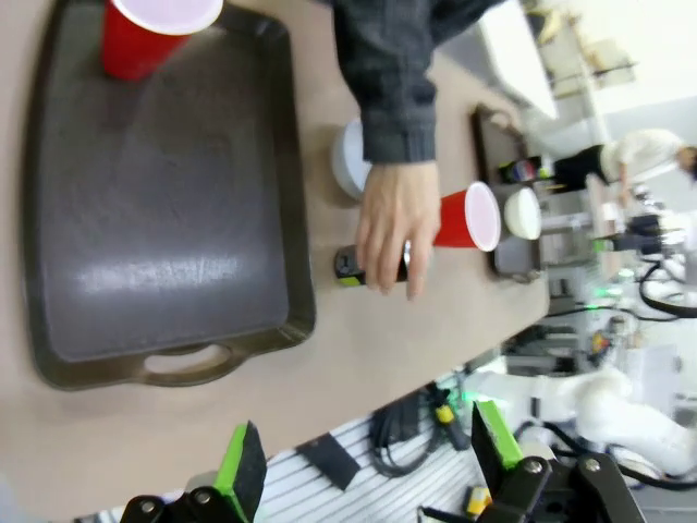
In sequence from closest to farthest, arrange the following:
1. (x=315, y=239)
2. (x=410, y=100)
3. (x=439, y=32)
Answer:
(x=410, y=100)
(x=315, y=239)
(x=439, y=32)

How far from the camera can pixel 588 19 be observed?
342.5cm

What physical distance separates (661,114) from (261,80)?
4165mm

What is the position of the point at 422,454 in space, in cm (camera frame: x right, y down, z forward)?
(19.4, 43.8, 85.4)

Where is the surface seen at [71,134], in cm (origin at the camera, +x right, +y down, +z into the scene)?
(-23.4, -11.8, 27.4)

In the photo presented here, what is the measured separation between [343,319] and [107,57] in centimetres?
40.1

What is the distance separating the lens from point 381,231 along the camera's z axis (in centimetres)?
38.2

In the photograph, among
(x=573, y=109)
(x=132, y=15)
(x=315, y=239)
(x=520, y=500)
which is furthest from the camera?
(x=573, y=109)

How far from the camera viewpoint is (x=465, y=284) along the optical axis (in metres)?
0.719

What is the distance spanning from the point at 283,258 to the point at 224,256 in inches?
2.86

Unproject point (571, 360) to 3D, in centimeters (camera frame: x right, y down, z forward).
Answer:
(180.0, 70.1, 266.4)

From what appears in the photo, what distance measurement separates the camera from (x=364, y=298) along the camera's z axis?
1.743ft

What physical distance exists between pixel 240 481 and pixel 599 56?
522.8 centimetres

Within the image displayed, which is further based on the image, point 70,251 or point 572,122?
point 572,122

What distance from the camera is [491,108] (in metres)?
0.848

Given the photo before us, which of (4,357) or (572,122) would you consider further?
(572,122)

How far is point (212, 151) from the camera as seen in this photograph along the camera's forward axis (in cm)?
37.9

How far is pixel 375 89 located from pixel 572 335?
303.0 cm

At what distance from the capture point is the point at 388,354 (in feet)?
1.837

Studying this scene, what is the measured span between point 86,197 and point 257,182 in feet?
0.604

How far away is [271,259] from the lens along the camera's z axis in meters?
0.425

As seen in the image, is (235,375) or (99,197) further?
(235,375)

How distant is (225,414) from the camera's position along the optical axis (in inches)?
15.02
